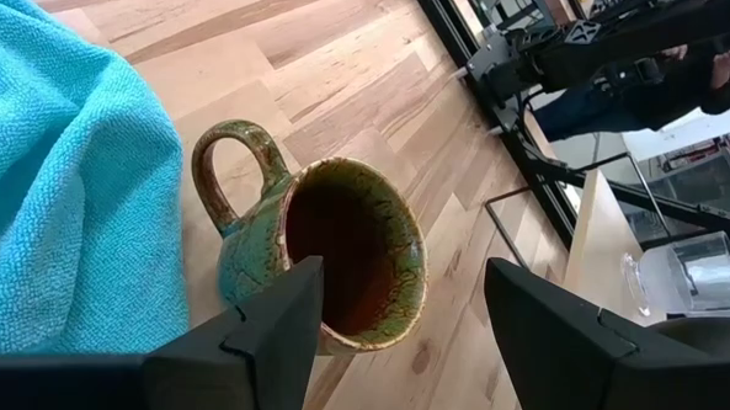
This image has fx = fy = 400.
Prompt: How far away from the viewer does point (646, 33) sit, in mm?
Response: It's 444 mm away.

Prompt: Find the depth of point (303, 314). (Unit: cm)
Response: 8.6 cm, roughly.

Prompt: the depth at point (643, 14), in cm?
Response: Roughly 45.4 cm.

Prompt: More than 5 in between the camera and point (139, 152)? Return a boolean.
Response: true

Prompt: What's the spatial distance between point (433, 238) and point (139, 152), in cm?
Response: That's roughly 30.6 cm.

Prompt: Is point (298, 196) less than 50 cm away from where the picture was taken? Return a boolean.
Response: true

